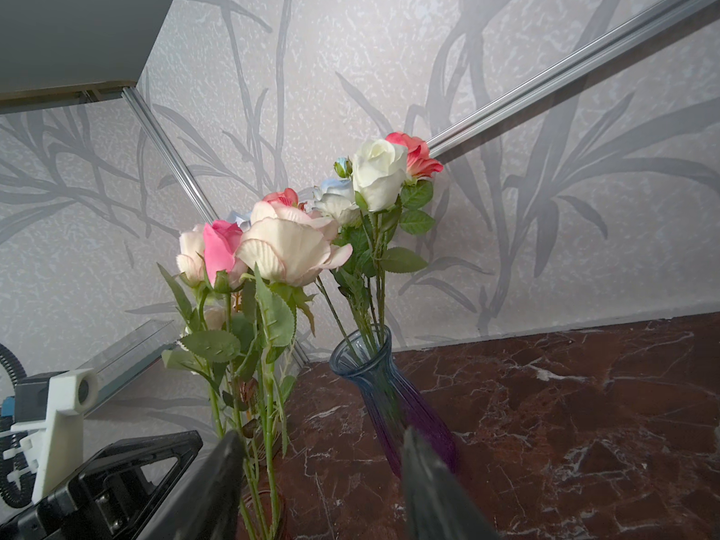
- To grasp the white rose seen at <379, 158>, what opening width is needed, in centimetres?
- Approx. 4.7 centimeters.
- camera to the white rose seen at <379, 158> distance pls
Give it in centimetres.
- Approx. 25.7 centimeters.
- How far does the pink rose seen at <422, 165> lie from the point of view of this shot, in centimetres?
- Approx. 42.2 centimeters.
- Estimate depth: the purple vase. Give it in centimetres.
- Approx. 44.1 centimeters.
